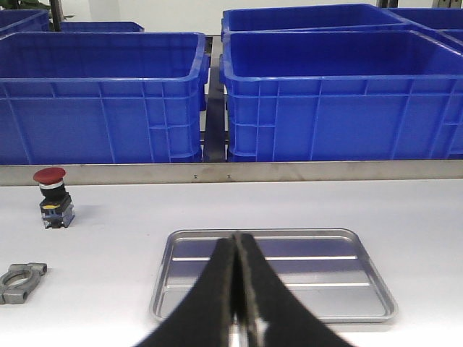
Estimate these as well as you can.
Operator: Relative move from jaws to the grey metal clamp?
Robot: 9.0 in left, 7.2 in down, 8.7 in forward.
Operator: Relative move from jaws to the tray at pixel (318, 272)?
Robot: 3.7 in right, 7.1 in down, 9.2 in forward.
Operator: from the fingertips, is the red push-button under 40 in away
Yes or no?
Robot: Yes.
